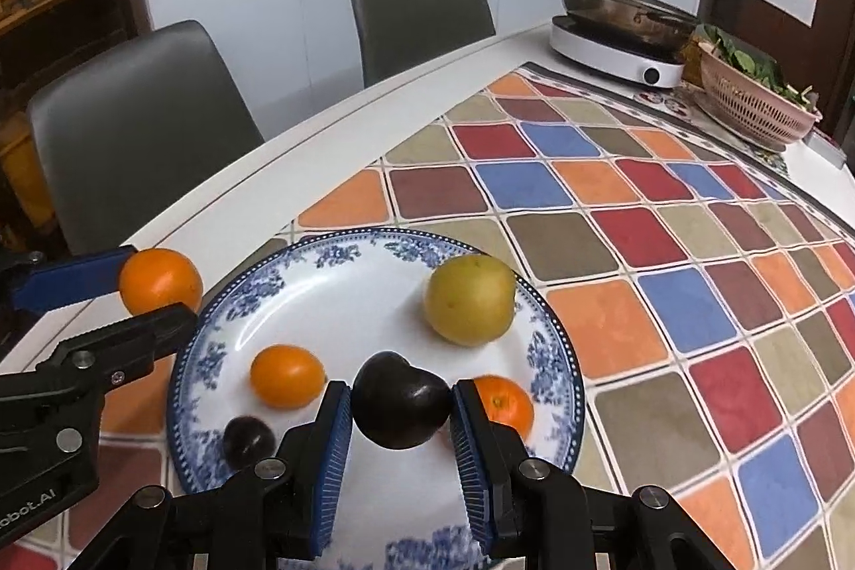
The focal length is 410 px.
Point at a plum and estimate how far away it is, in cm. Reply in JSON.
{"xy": [399, 408], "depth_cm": 10.9}
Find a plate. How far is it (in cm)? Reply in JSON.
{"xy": [236, 290], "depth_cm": 23.8}
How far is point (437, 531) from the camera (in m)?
0.153
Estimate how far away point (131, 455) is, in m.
0.176
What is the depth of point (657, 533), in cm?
5.5
